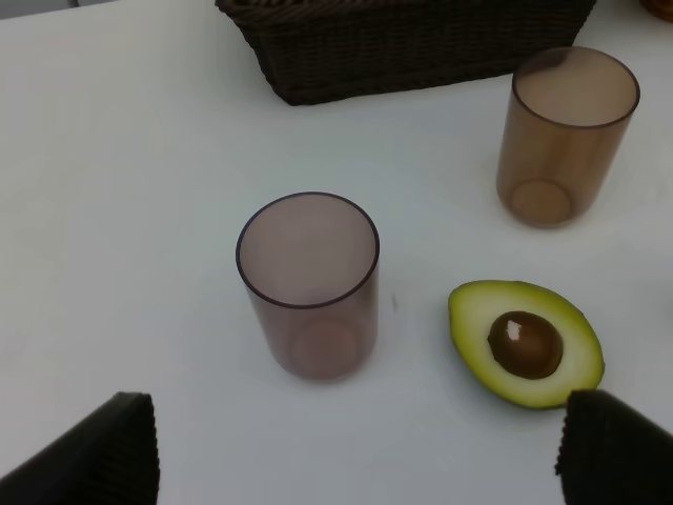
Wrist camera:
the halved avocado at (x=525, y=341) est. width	0.076 metres
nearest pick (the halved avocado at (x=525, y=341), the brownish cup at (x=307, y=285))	The halved avocado
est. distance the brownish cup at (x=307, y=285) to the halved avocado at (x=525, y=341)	0.133 metres
